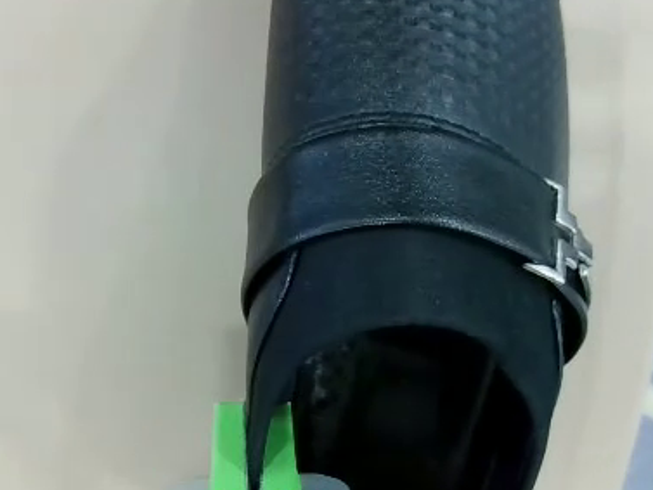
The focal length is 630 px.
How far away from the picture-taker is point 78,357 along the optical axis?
0.209 meters

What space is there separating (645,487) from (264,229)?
4.763 ft

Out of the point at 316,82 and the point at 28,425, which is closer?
the point at 316,82

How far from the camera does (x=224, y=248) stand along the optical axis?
20.1 centimetres

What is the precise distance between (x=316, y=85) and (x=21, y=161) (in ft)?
0.395

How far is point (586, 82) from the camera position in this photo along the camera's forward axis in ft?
0.632

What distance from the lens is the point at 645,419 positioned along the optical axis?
120.3 centimetres

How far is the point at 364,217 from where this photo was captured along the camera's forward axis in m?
0.109

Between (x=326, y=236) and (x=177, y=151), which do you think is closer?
(x=326, y=236)

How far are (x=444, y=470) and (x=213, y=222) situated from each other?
10.7cm

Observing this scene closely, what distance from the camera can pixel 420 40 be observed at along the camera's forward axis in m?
0.123

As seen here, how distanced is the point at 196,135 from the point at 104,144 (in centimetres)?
3.1

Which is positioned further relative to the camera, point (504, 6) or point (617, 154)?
point (617, 154)

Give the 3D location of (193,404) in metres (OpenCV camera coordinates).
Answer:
(-0.046, 0.056, 0.213)

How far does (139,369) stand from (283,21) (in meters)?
0.131

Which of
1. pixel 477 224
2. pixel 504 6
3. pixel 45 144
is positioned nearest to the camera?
pixel 477 224

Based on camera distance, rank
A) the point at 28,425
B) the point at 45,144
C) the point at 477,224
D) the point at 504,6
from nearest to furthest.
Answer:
1. the point at 477,224
2. the point at 504,6
3. the point at 45,144
4. the point at 28,425

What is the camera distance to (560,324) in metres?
0.114

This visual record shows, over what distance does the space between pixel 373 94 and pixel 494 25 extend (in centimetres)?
3.4

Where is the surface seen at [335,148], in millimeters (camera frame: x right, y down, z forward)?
(2, -18, 118)

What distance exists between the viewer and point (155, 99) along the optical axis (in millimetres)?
191

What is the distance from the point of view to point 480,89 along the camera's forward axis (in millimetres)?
123

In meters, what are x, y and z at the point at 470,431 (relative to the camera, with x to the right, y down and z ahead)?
(0.033, 0.041, 0.134)
